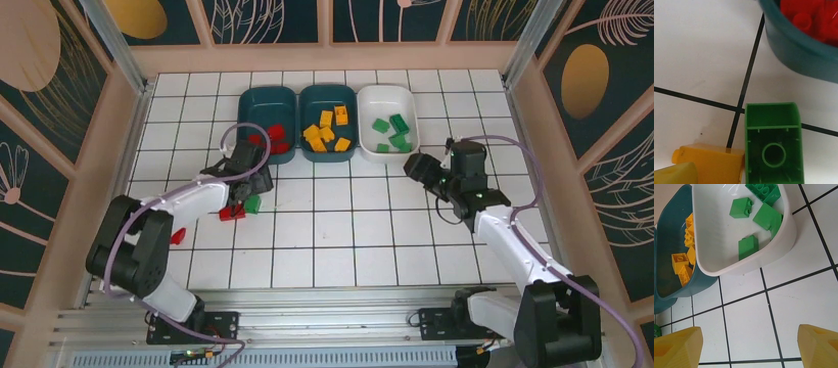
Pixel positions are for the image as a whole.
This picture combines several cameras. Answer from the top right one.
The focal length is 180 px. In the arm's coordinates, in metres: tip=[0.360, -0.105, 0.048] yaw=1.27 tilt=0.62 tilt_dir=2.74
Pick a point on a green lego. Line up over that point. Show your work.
Green lego: pixel (775, 153)
Where the gripper would land: (767, 169)
Error right in the picture ≈ 0.006 m
Error up in the picture ≈ 0.009 m
Picture right, in the arm's axes = (cos(yaw), sin(yaw)) = (cos(1.27), sin(1.27)) = (0.296, 0.955)
Picture up, in the arm's axes = (-sin(yaw), cos(yaw)) = (-0.955, 0.296)
Move = error right × picture right + error up × picture up = 0.006 × (0.296, 0.955) + 0.009 × (-0.955, 0.296) = (-0.007, 0.008) m
New position = tip + move = (0.360, -0.105) + (-0.007, 0.008) = (0.353, -0.097) m
Length of the move = √((-0.007)² + 0.008²) = 0.011 m
Lined up to begin with (within 0.02 m)? 0.011 < 0.02, so yes
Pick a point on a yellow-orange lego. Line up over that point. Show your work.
Yellow-orange lego: pixel (715, 175)
Where the gripper would land: (767, 169)
Error right in the picture ≈ -0.029 m
Error up in the picture ≈ -0.004 m
Picture right, in the arm's axes = (cos(yaw), sin(yaw)) = (cos(1.27), sin(1.27)) = (0.296, 0.955)
Picture up, in the arm's axes = (-sin(yaw), cos(yaw)) = (-0.955, 0.296)
Move = error right × picture right + error up × picture up = -0.029 × (0.296, 0.955) + (-0.004) × (-0.955, 0.296) = (-0.005, -0.029) m
New position = tip + move = (0.360, -0.105) + (-0.005, -0.029) = (0.355, -0.134) m
Length of the move = √((-0.005)² + (-0.029)²) = 0.029 m
Lined up to begin with (within 0.02 m)? 0.029 ≥ 0.02, so no
